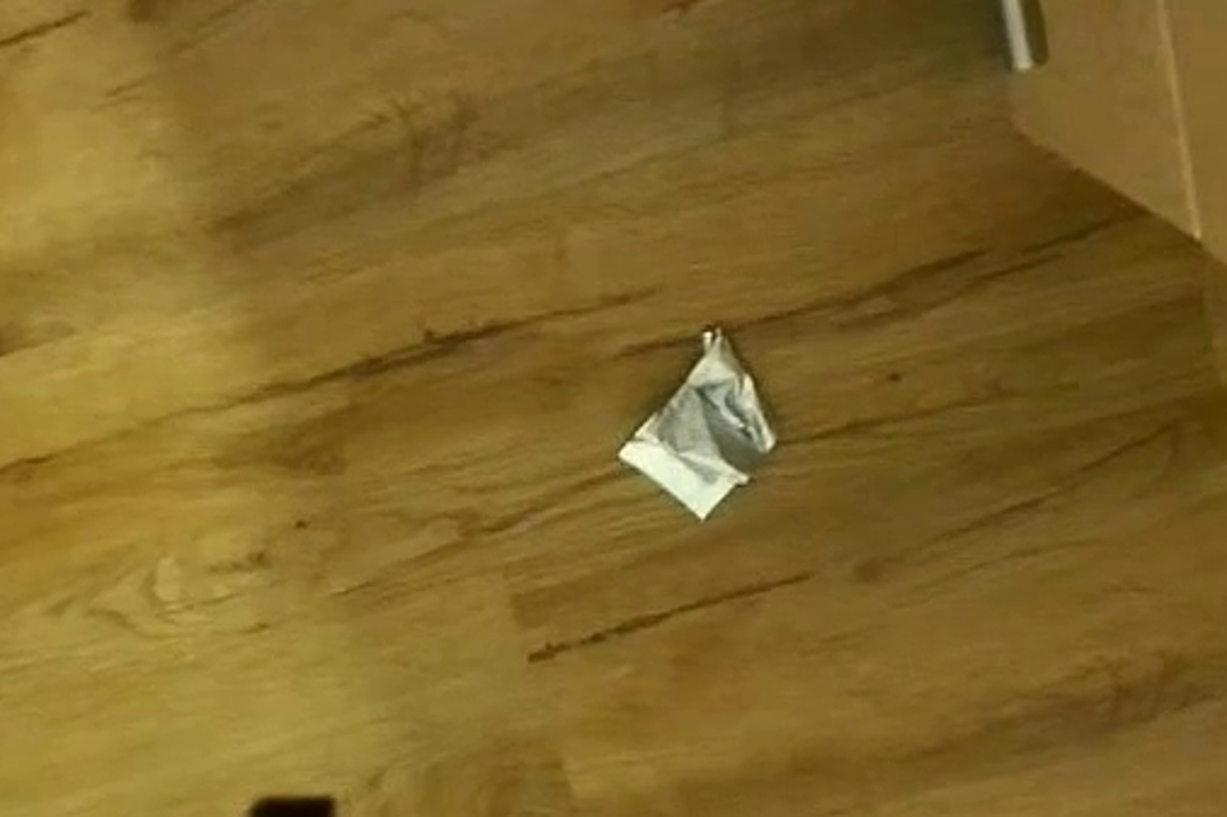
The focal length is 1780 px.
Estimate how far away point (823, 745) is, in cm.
103.8
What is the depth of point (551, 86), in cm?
91.3
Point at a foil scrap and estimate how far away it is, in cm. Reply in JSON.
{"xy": [706, 425], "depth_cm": 96.9}
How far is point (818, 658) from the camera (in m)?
1.019
